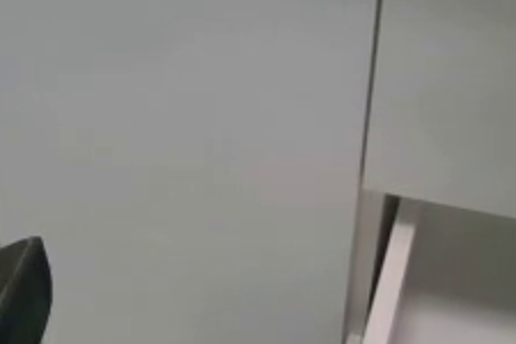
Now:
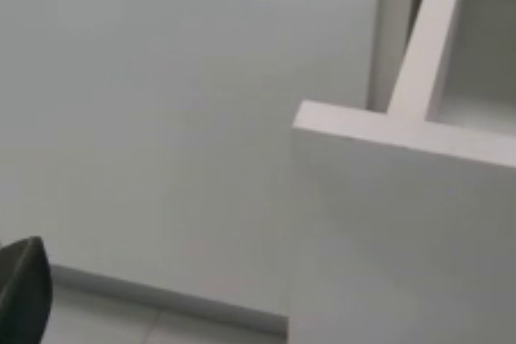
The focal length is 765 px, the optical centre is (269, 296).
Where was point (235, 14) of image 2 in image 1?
[247, 246]
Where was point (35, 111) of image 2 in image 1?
[89, 287]
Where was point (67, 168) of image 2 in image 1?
[112, 324]
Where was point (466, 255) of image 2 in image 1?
out of view
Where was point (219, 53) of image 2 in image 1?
[234, 267]
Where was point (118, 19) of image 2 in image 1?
[158, 240]
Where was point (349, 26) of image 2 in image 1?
[332, 260]
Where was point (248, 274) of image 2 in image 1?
out of view
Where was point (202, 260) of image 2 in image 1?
out of view
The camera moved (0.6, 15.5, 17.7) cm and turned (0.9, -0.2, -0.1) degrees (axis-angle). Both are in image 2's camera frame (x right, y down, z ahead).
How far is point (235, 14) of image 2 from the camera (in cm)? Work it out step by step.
Match in image 1: (247, 246)
Lens distortion: small
With the camera's turn undone = (247, 246) rotated by (-0.9, 0.2, 0.1) degrees = (250, 258)
Disparity in y = 258 - 14 = 244 px
Pixels from centre = 258 - 296 = -38 px
Depth = (focal length · move down - pixels from centre · move ahead) / disparity = (765 · 15.5 - (-38) · 17.7) / 244 = (11857.5 - (-672.6)) / 244 = 12530.1 / 244 = 51.4 cm
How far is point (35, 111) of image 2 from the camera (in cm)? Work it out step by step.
Match in image 1: (89, 287)
Lens distortion: small
With the camera's turn undone = (89, 287) rotated by (-0.9, 0.2, 0.1) degrees = (92, 299)
Disparity in y = 299 - 111 = 188 px
Pixels from centre = 299 - 296 = 3 px
Depth = (focal length · move down - pixels from centre · move ahead) / disparity = (765 · 15.5 - 3 · 17.7) / 188 = (11857.5 - 53.1) / 188 = 11804.4 / 188 = 62.8 cm
